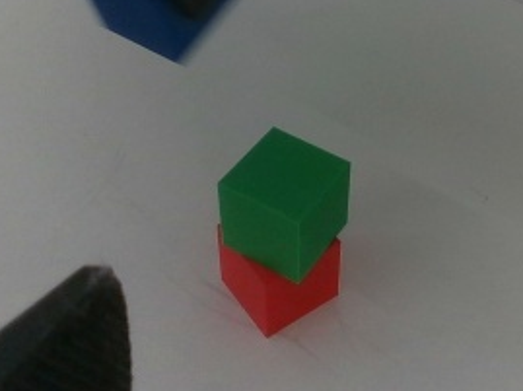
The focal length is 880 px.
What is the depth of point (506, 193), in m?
0.581
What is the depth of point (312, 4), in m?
0.715
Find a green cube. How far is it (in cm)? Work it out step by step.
Location: (284, 185)
Endpoints: (253, 258), (313, 146)
Size in the image = √((313 - 253)² + (258 - 146)²) = 127 px
Actual size ≈ 6.7 cm
Depth = focal length · actual size / size in the image = 880 · 6.7 / 127 = 46.4 cm
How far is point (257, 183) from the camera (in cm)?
44.8
